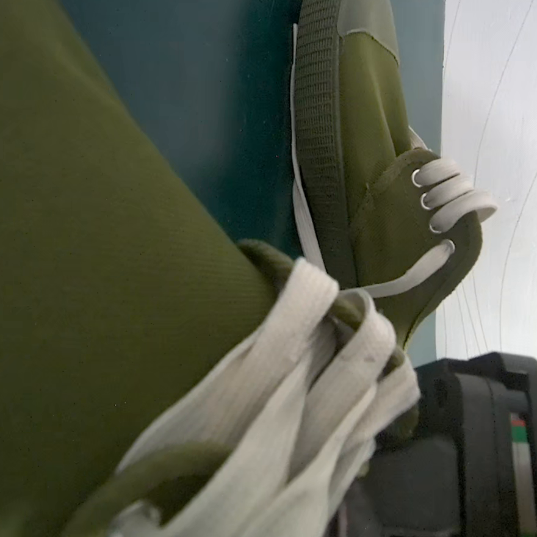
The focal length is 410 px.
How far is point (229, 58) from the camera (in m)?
0.171
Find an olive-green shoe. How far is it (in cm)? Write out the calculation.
Pixel: (390, 208)
Edges: (296, 26), (438, 303)
Span in the image = sqrt((438 - 296)**2 + (303 - 26)**2) = 311 px
Actual span ~ 14.8 cm
Distance = focal length * actual span / span in the image = 410 * 14.8 / 311 = 19.5 cm
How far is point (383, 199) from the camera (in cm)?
20.6
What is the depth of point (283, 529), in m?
0.067
